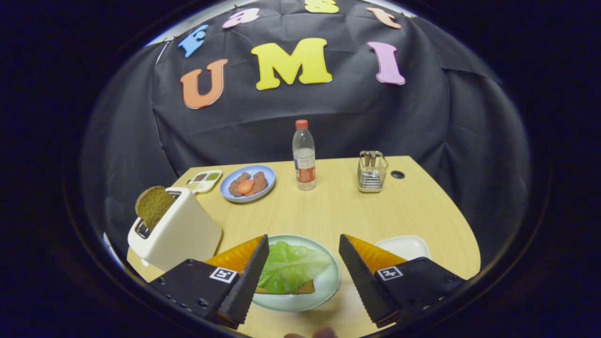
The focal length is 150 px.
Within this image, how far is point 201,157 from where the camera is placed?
29.59 inches

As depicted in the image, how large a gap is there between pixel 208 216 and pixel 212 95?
0.705 metres

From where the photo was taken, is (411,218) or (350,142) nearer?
(411,218)

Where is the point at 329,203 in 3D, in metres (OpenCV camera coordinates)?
(0.068, 0.101, 0.409)

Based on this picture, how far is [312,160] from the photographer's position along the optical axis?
421 millimetres

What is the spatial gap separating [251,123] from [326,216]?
609mm

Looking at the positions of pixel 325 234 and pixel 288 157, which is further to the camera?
pixel 288 157

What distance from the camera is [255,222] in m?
0.363

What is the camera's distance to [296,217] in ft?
1.219

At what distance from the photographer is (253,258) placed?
92 mm

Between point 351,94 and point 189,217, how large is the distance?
77.4 cm

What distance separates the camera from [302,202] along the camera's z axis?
426 millimetres

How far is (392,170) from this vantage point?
525mm

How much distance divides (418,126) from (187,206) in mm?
1004

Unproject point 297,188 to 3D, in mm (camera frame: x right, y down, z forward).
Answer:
(-23, 62, 488)

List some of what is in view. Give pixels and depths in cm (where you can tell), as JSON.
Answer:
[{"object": "greens", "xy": [290, 265], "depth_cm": 22.6}, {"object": "toaster", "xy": [181, 232]}]

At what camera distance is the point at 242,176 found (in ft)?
1.804

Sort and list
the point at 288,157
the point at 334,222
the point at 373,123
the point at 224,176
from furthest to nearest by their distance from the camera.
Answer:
the point at 288,157 > the point at 373,123 > the point at 224,176 > the point at 334,222
